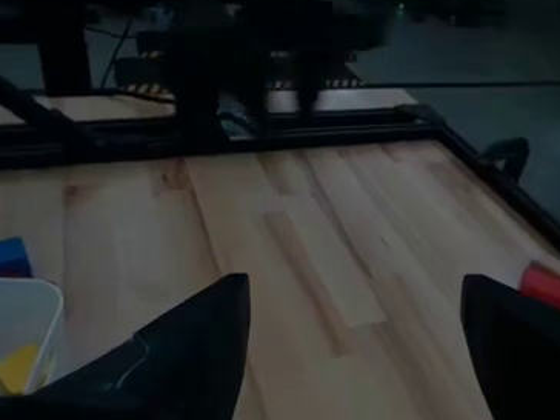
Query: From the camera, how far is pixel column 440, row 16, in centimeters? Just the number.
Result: 472.3
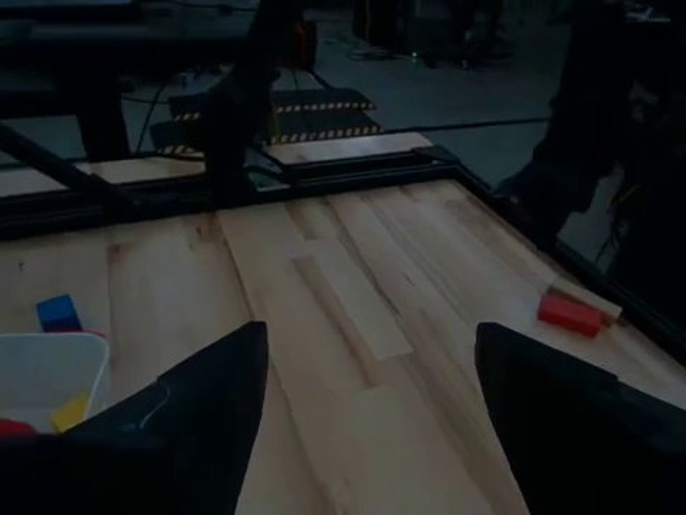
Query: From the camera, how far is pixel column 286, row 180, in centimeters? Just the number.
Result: 67.0
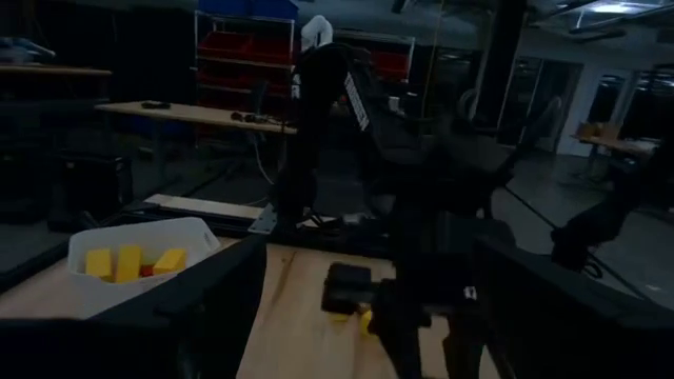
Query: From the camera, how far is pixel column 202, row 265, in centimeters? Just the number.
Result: 8.2
